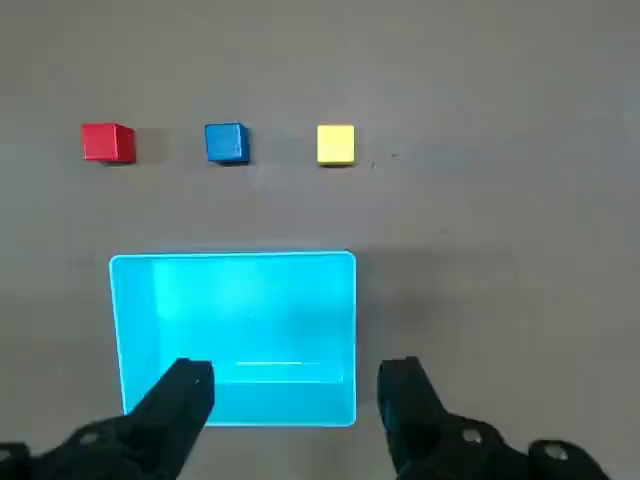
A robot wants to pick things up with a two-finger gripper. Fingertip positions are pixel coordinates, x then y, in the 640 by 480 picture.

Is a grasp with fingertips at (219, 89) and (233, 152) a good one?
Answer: No

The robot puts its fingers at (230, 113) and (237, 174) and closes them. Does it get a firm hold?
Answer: Yes

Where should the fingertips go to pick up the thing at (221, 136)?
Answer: [[204, 145], [255, 143]]

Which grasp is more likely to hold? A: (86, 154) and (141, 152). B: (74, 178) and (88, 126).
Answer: A

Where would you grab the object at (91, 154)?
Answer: [[105, 170], [123, 118]]

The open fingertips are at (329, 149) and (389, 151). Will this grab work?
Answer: No

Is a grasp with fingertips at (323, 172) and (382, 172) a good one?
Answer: No

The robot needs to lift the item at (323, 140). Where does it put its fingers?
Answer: [[311, 147], [359, 146]]

